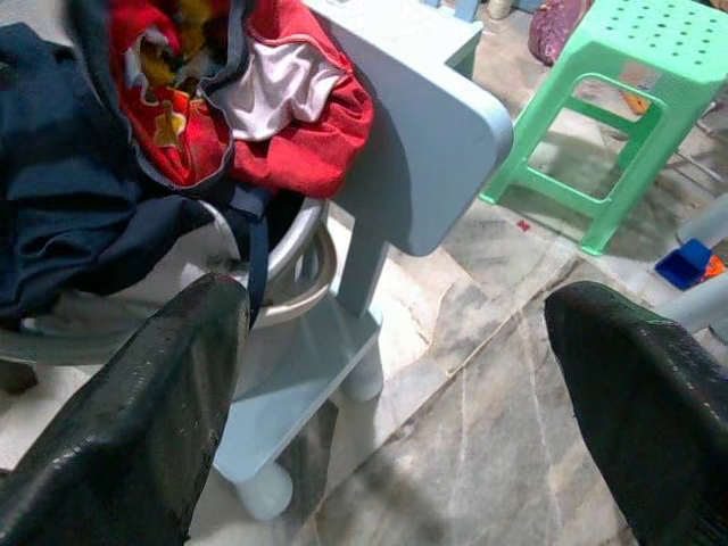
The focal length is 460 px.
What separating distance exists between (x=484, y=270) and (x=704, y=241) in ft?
1.636

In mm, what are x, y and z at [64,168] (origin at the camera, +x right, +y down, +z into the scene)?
(-175, -60, 265)

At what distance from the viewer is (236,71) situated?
13.42 inches

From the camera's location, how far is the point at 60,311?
0.265 metres

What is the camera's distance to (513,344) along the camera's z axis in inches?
37.57

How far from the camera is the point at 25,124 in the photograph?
0.835ft

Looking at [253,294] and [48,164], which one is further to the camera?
[253,294]

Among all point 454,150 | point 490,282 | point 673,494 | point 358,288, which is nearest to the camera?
point 673,494

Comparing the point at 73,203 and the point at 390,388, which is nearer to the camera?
the point at 73,203

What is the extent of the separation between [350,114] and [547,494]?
0.767 meters

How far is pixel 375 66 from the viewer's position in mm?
382

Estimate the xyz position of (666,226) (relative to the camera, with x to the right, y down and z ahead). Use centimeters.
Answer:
(72.3, -10.8, 110.6)

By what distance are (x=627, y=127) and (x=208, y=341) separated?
126.2 centimetres

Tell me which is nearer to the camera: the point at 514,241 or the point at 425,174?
the point at 425,174

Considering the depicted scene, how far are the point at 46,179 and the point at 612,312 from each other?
11.63 inches

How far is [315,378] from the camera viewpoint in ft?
1.997

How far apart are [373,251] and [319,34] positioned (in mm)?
242

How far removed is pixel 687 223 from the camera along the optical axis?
106.7 cm

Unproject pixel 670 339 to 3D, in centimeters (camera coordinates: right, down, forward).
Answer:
(4.6, 1.0, 6.9)

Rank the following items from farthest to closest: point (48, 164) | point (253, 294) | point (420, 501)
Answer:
1. point (420, 501)
2. point (253, 294)
3. point (48, 164)

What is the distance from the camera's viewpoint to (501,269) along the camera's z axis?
1.035 metres

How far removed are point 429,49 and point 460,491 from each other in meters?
0.851

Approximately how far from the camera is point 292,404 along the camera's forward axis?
1.937 feet
